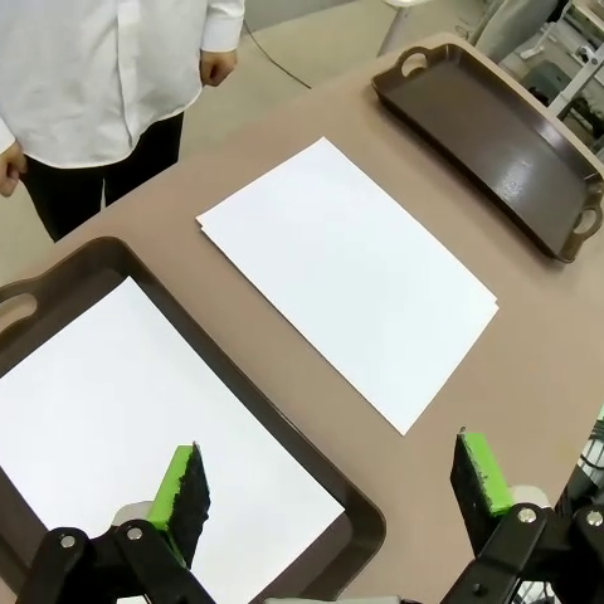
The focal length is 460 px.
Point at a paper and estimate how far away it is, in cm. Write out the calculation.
Position in the image: (394, 311)
Edge pixels: (261, 178), (453, 370)
Size in the image = sqrt((453 - 261)^2 + (370 - 178)^2) = 272 px
Physical size: about 30.7 cm
Depth = focal length * physical size / size in the image = 460 * 30.7 / 272 = 51.9 cm
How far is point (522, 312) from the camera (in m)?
0.539
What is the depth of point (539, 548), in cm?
8.4
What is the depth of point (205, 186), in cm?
48.8
